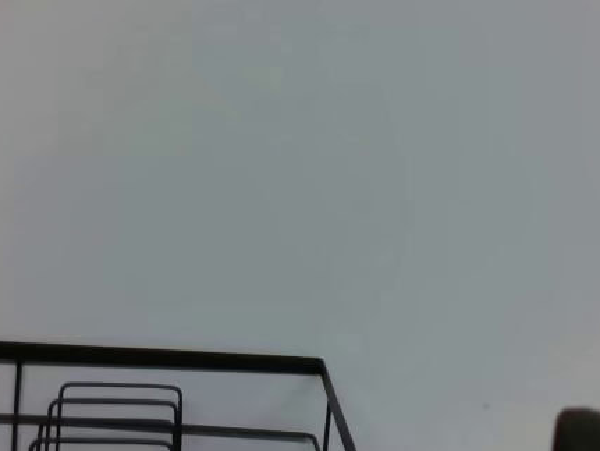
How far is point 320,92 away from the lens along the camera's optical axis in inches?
20.09

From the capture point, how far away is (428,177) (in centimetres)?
53.3

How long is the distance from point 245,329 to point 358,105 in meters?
0.160

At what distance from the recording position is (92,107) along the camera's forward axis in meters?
0.495

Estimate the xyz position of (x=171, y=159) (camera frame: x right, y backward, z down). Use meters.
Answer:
(-0.077, -0.509, -0.040)

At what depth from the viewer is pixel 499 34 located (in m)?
0.515

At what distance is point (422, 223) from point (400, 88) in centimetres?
8.7

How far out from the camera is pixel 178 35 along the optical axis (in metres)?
0.492

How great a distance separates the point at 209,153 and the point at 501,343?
0.231 metres

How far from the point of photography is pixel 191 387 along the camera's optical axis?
22.00 inches

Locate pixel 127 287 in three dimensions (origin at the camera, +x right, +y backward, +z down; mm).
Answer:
(-108, -526, 39)

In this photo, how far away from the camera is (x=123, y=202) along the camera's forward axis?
0.512m

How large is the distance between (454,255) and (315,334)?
0.339ft

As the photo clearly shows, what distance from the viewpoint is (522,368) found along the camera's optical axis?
57.4 centimetres

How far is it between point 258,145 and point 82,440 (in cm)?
22.4

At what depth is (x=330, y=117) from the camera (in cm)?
51.5

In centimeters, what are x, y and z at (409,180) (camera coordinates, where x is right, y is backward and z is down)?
(6.8, -53.2, -2.8)

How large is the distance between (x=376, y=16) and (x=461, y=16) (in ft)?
0.167
